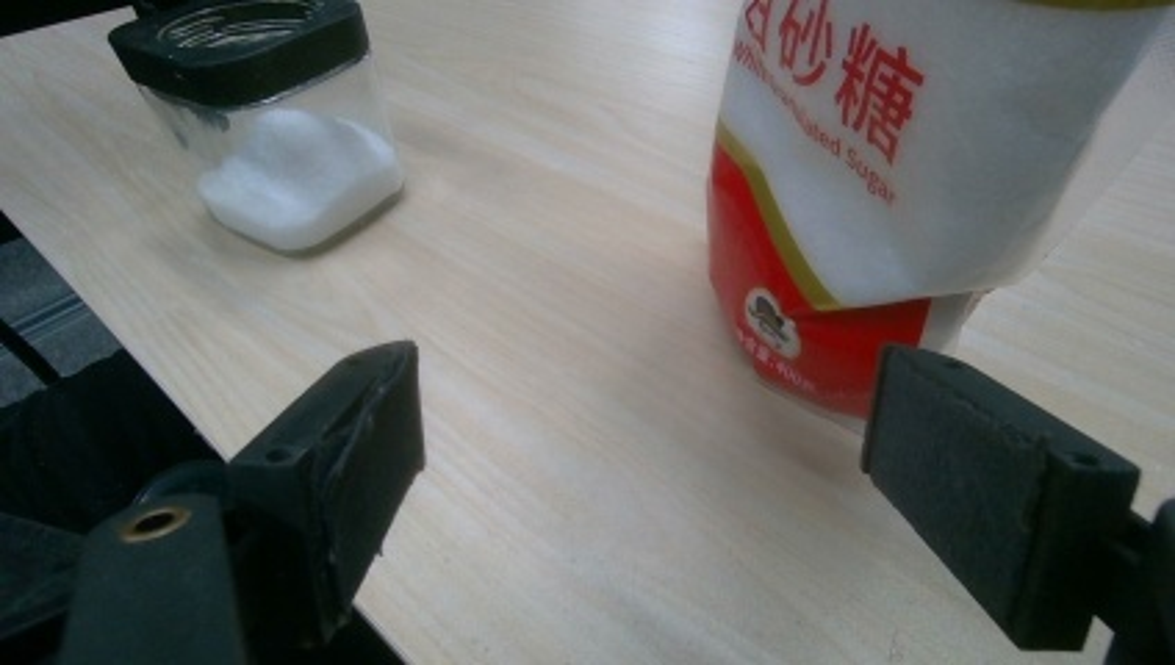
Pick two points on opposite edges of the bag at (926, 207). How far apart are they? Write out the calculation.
Actual size ≈ 9.9 cm
Endpoints: (710, 207), (1087, 207)
Size in the image = 1087 - 710 = 377 px
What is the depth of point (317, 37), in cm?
21.5
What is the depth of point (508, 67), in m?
0.393
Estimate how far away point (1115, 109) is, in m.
0.091
